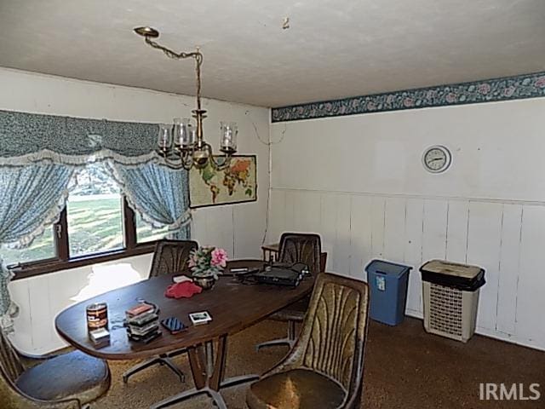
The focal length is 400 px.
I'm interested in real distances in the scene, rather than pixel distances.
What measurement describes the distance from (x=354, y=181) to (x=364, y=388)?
7.63 ft

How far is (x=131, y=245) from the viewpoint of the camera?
3939mm

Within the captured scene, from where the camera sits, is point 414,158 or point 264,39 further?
point 414,158

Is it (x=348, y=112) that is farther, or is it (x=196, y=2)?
(x=348, y=112)

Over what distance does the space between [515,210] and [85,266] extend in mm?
3828

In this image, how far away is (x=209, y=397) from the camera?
2.65 m

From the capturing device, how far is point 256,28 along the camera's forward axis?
2.15 m

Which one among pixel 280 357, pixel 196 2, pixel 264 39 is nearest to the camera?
pixel 196 2

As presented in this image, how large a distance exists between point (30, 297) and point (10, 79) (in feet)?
5.56

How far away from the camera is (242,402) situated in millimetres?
2695

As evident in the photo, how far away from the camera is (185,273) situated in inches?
123

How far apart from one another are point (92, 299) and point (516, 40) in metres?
3.04

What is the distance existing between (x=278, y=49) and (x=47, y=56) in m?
1.52

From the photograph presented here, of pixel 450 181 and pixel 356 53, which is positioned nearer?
pixel 356 53

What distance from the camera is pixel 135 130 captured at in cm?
374

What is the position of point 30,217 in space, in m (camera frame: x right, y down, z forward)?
(-1.87, 0.10, 3.10)

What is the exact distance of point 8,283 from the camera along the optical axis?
3066mm

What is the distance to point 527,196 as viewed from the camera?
3.46m

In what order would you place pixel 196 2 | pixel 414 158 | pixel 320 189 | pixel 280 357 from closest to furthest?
1. pixel 196 2
2. pixel 280 357
3. pixel 414 158
4. pixel 320 189

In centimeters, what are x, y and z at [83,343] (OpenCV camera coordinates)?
(-92, 68, 196)

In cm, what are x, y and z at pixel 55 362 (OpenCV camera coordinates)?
(-124, 90, 229)

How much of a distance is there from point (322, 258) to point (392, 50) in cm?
238

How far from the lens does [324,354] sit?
7.31 ft
